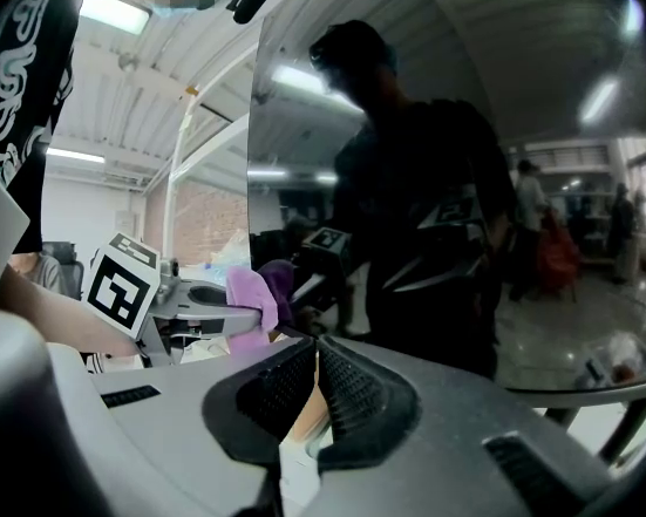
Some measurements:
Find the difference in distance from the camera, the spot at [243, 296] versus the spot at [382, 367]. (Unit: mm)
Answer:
138 mm
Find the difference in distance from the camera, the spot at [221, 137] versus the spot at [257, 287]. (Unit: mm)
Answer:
186 mm
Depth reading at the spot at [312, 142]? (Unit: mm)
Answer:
164 mm
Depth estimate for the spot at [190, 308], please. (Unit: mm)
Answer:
157 mm
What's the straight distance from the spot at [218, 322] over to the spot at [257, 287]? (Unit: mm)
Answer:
61 mm
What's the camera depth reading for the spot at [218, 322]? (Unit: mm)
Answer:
171 mm
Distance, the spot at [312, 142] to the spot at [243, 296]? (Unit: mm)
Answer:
196 mm
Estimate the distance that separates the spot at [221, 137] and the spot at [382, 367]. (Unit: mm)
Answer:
603 mm
